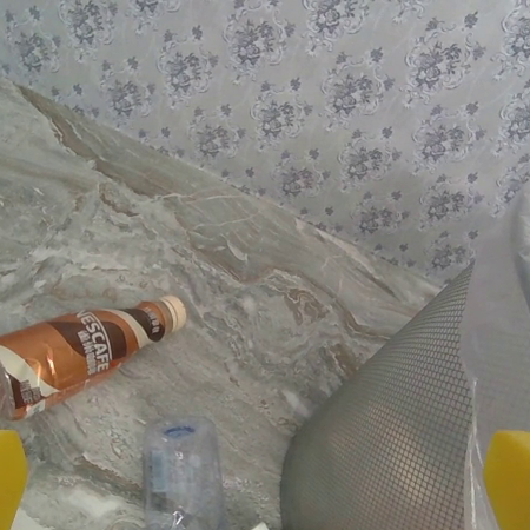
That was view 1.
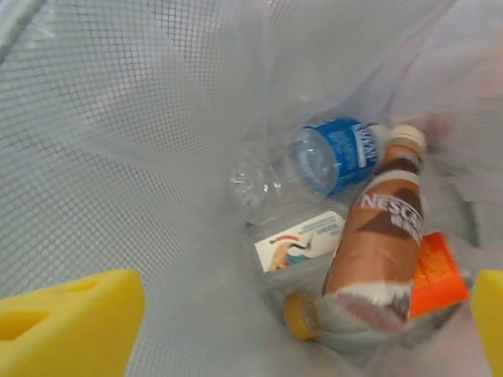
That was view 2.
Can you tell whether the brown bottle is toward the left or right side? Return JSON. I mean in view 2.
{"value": "right"}
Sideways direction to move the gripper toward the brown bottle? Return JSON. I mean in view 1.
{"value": "left"}
